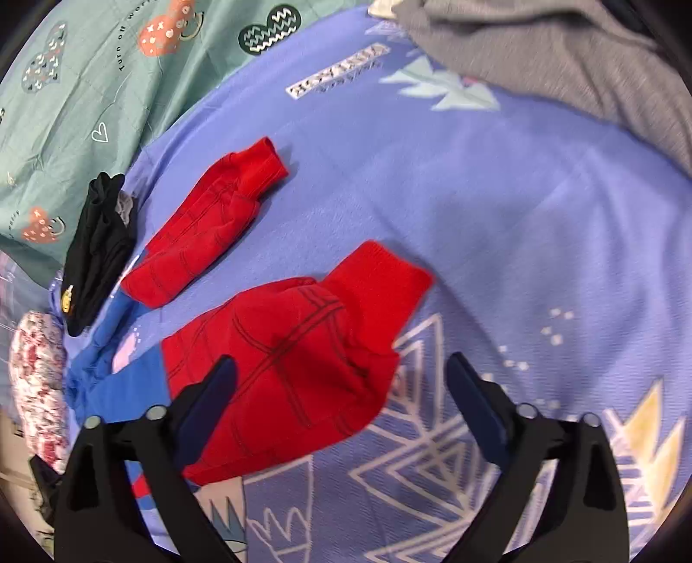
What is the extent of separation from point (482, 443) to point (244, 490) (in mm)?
166

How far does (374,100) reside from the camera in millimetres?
252

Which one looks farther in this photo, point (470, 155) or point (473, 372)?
point (470, 155)

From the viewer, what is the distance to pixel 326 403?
0.123 m

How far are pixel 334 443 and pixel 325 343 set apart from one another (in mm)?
65

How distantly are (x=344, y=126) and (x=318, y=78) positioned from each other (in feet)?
0.502

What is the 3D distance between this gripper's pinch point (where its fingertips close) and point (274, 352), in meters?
0.038

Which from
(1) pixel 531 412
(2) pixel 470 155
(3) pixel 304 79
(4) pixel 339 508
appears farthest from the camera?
(3) pixel 304 79

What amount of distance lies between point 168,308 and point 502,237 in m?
0.320

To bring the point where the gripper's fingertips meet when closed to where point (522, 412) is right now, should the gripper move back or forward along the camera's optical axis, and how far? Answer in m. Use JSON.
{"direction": "back", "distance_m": 0.066}

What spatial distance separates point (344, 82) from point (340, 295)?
0.319m

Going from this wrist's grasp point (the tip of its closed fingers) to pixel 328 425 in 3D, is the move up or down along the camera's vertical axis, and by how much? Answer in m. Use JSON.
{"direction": "down", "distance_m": 0.035}

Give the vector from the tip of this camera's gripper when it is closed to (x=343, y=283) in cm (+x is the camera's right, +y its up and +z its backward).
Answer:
(-0.1, 3.6, -0.2)

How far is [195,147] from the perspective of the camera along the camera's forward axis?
1.130 feet

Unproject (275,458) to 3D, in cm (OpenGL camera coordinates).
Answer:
(-3.9, -10.0, -12.5)

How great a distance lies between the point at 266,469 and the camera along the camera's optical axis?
0.461 feet

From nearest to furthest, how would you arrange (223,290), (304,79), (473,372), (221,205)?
(473,372) < (223,290) < (221,205) < (304,79)

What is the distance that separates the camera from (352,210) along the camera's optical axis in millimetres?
196

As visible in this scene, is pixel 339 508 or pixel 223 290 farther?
pixel 223 290

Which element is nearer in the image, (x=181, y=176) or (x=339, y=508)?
(x=339, y=508)

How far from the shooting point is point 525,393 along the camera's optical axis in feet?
0.332

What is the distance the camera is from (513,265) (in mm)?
132

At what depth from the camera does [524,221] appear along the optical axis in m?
0.138

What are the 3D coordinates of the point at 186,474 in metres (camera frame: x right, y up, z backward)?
(-0.122, -0.149, -0.141)

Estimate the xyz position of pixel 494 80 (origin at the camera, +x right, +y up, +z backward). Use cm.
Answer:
(17.0, 22.7, -19.5)

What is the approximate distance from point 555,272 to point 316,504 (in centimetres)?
19.5

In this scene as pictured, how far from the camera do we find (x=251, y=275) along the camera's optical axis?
213 mm
